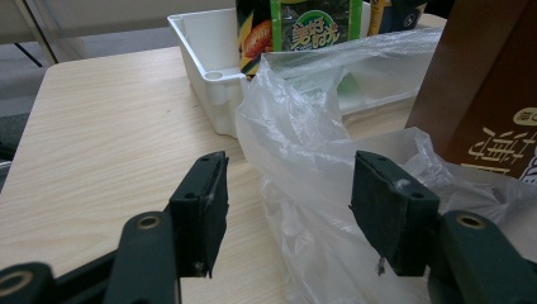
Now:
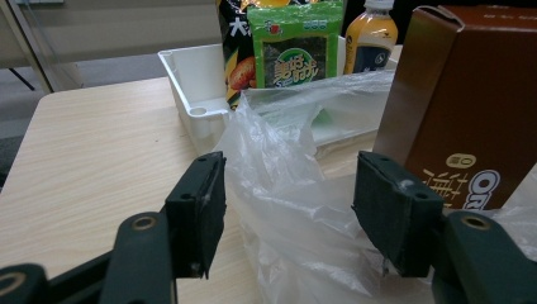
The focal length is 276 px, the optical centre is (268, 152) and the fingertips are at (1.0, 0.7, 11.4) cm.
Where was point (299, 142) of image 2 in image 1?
[325, 106]
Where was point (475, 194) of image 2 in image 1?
out of view
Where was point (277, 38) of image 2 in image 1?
[296, 0]
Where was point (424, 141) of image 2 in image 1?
[490, 93]
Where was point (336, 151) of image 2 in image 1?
[359, 121]
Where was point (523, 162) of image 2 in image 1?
out of view
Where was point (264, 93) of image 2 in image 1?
[285, 57]
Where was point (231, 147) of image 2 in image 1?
[253, 110]
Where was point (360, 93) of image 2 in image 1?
[392, 55]
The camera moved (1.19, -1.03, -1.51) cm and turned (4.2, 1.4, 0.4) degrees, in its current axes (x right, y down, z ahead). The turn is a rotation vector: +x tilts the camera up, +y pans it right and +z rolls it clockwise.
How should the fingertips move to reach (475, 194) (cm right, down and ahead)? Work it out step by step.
Same point in image 1: out of view, so can't triangulate
Depth by eye ≈ 13.4 cm
Right of the camera ≈ 10.2 cm
Down from the camera ≈ 2.1 cm
Offset = (right, down, depth) - fingertips = (10.2, 2.1, 13.4) - (1.0, 0.7, 11.4) = (9.2, 1.4, 2.0) cm
Between the fingers? no
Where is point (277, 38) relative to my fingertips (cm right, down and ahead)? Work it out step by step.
Same point in image 1: (296, 0)
Lens distortion: small, but there's too little parallax to triangulate reliably
Depth by eye ≈ 33.6 cm
Right of the camera = (x - centre x) · depth / focal length = (277 - 268) · 33.6 / 276 = 1.1 cm
Down from the camera = (y - centre y) · depth / focal length = (38 - 152) · 33.6 / 276 = -13.9 cm
Offset = (right, down, depth) - fingertips = (1.1, -13.9, 33.6) - (1.0, 0.7, 11.4) = (0.1, -14.6, 22.2) cm
Between the fingers? no
